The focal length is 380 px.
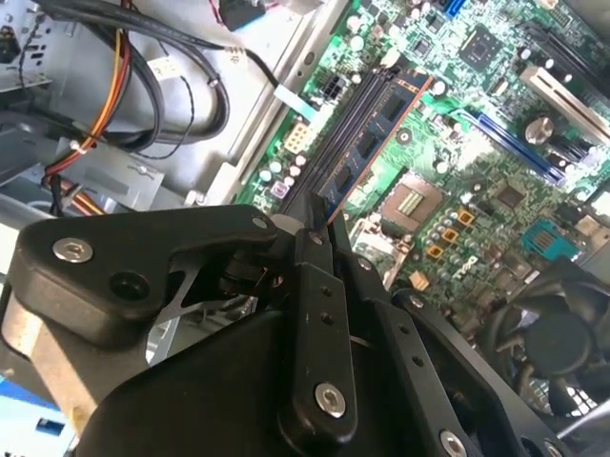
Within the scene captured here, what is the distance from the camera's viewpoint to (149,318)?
0.218 ft

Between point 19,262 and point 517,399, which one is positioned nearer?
point 19,262

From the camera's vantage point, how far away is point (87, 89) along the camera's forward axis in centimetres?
25.7

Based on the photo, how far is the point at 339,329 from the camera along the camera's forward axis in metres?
0.081

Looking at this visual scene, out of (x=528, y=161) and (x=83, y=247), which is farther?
(x=528, y=161)

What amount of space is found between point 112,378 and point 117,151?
19.3cm

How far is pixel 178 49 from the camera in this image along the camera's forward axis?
0.755 ft

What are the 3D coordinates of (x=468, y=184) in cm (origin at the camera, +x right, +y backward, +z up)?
(12.8, -29.4, 3.4)

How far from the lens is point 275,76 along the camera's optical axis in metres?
0.262

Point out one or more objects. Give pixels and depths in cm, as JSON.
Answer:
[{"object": "ram", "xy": [382, 115], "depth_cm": 14.2}]

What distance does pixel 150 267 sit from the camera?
74 millimetres

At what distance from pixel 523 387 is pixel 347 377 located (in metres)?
0.241

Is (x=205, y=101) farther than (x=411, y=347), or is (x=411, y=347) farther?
(x=205, y=101)

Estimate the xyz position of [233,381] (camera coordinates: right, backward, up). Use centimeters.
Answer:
(-1.3, -6.7, -2.7)

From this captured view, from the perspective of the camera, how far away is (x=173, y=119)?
27.0cm

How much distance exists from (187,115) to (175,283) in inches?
8.29

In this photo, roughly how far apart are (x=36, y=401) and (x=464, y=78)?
0.303 metres

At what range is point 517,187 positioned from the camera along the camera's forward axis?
11.71 inches
